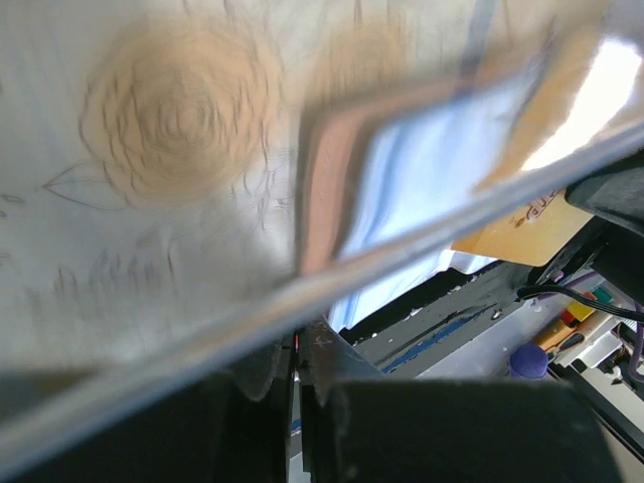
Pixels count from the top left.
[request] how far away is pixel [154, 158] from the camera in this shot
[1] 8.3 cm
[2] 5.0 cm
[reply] 1
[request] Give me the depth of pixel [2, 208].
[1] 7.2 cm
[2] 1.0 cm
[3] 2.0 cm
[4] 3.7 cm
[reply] 1
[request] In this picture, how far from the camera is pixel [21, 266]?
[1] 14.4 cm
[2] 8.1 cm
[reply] 2
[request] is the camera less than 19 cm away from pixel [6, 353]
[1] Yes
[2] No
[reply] 1
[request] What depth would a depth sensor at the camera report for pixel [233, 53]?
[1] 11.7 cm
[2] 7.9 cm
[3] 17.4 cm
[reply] 2
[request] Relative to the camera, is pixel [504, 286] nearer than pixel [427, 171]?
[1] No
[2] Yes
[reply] 1
